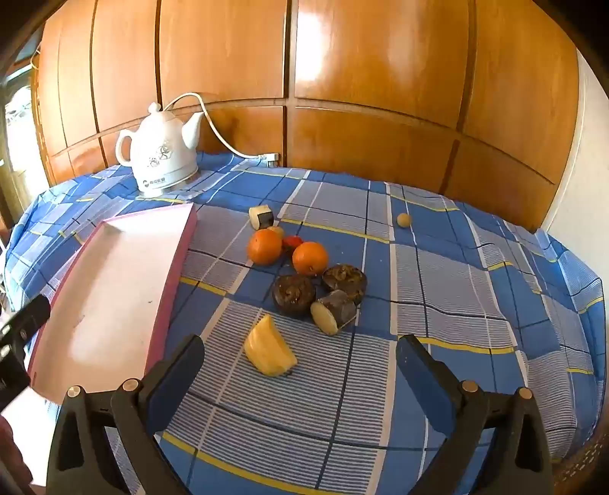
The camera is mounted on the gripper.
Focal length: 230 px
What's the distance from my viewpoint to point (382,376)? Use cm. 18.1
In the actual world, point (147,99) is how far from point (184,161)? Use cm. 34.7
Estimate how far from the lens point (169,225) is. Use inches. 12.6
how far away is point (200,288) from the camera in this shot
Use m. 0.242
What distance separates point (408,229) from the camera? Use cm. 34.9
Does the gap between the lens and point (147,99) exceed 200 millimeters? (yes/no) yes
